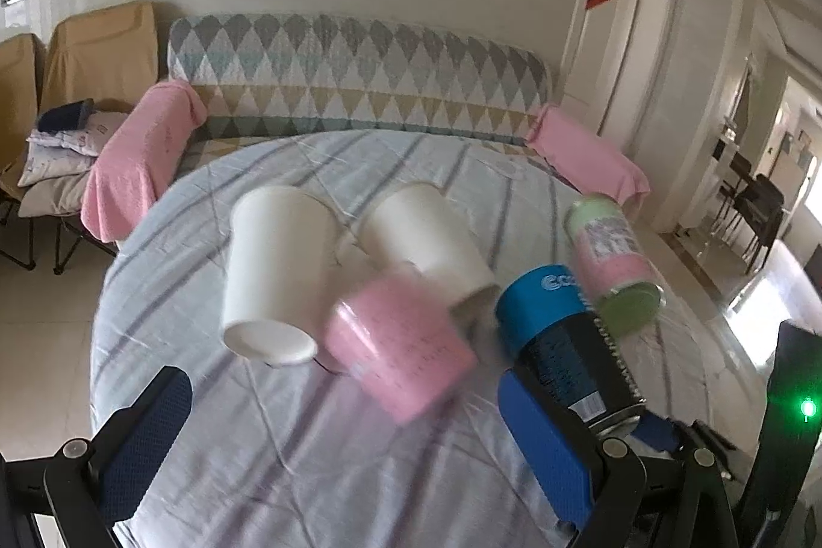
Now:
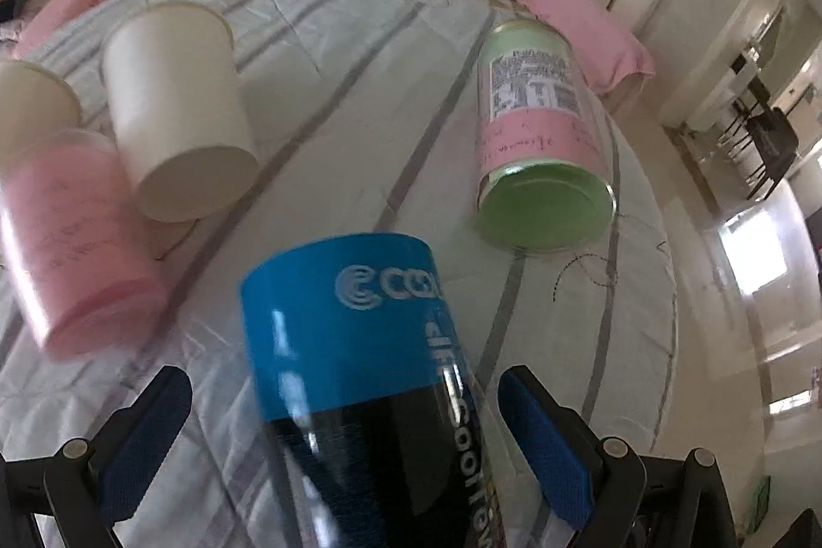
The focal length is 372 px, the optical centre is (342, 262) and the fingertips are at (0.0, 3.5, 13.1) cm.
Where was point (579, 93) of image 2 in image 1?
[636, 240]
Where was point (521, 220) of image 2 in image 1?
[618, 316]
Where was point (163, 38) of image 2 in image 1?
[433, 209]
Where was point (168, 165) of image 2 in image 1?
[475, 294]
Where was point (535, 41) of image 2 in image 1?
[605, 210]
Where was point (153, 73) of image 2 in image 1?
[439, 234]
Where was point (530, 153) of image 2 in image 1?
[624, 280]
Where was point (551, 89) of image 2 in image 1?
[624, 241]
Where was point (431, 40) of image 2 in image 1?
[529, 210]
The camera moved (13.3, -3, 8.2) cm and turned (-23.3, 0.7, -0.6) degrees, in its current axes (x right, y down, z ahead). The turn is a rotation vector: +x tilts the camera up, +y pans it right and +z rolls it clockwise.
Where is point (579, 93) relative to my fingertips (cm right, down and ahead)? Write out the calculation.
Same point in image 1: (636, 240)
Lens distortion: too large to triangulate
Depth: about 13.7 cm
Right of the camera: about 11.3 cm
Down from the camera: about -8.0 cm
Offset = (right, down, depth) - fingertips = (11.3, -8.0, 13.7) - (0.0, 3.5, 13.1) = (11.3, -11.5, 0.6) cm
Between the fingers? no
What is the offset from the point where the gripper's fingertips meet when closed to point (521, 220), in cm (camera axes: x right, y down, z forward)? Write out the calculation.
Same point in image 1: (618, 316)
Lens distortion: too large to triangulate
Depth: about 14.5 cm
Right of the camera: about 7.7 cm
Down from the camera: about -1.8 cm
Offset = (right, down, depth) - fingertips = (7.7, -1.8, 14.5) - (0.0, 3.5, 13.1) = (7.7, -5.3, 1.4) cm
Between the fingers? no
